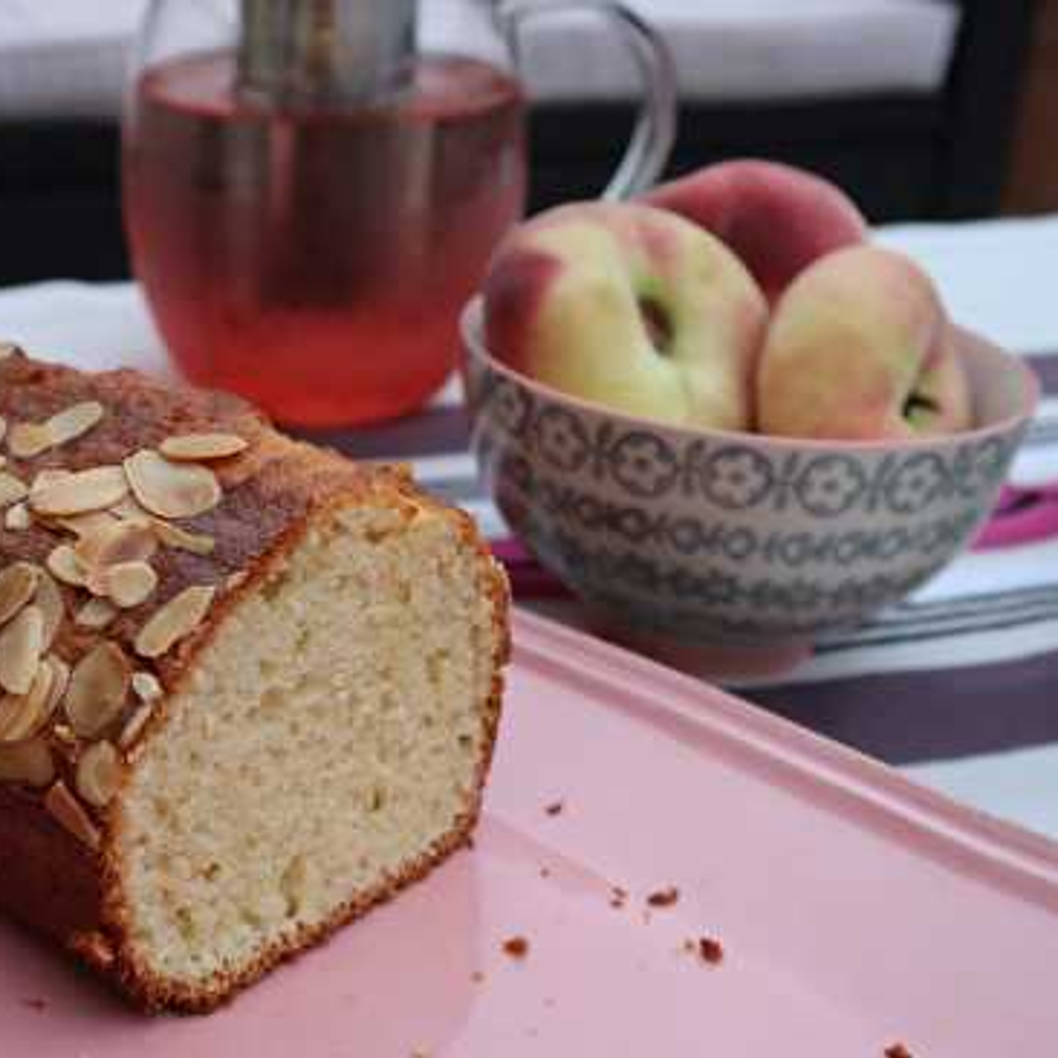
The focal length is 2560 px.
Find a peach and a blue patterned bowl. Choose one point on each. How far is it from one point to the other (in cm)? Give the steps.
Peach: at (628, 313), depth: about 60.9 cm
Blue patterned bowl: at (735, 507), depth: about 58.9 cm
Gap across the image: about 5.2 cm
Depth gap = 60.9 - 58.9 = 2.0 cm
Straight-line distance = sqrt(gap across the image^2 + depth gap^2) = sqrt(5.2^2 + 2.0^2) = 5.6 cm
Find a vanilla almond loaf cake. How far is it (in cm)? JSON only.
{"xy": [105, 651], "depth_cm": 51.5}
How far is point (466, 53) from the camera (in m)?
0.727
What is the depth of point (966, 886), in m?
0.540
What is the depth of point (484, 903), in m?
0.551
